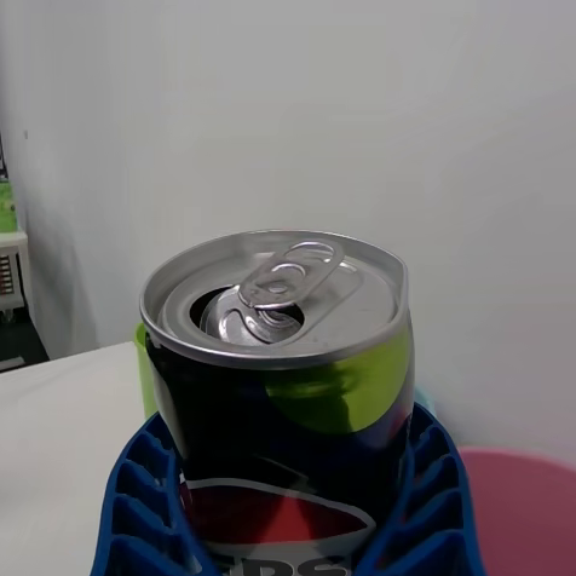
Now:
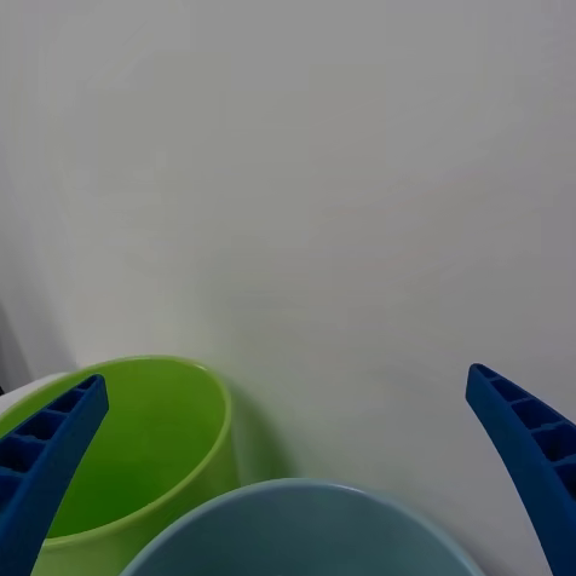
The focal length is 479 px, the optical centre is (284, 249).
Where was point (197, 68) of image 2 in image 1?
[303, 119]
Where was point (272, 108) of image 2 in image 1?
[345, 145]
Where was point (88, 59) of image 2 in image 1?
[226, 105]
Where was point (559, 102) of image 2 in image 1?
[477, 151]
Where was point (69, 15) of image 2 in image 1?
[217, 76]
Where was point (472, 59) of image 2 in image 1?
[444, 129]
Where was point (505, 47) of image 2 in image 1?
[457, 126]
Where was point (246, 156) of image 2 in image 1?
[325, 172]
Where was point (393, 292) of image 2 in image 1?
[400, 249]
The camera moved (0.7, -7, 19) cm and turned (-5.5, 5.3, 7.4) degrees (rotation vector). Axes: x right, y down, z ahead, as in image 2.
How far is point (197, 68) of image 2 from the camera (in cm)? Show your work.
In image 1: (303, 119)
Lens distortion: small
With the camera's turn undone = (303, 119) rotated by (5.5, -5.3, -7.4) degrees = (238, 69)
Parallax in x = 238 - 197 = 41 px
Pixels from centre = 238 - 284 = -46 px
Depth = (focal length * move right - pixels from centre * move ahead) / parallax = (479 * 0.7 - (-46) * 19) / 41 = (335.3 - (-874)) / 41 = 1209.3 / 41 = 29.5 cm
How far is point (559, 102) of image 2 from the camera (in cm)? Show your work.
In image 1: (477, 151)
Lens distortion: small
With the camera's turn undone = (477, 151) rotated by (5.5, -5.3, -7.4) degrees = (415, 85)
Parallax in x = 415 - 559 = -144 px
Pixels from centre = 415 - 284 = 131 px
Depth = (focal length * move right - pixels from centre * move ahead) / parallax = (479 * 0.7 - 131 * 19) / (-144) = (335.3 - 2489) / (-144) = -2153.7 / (-144) = 15.0 cm
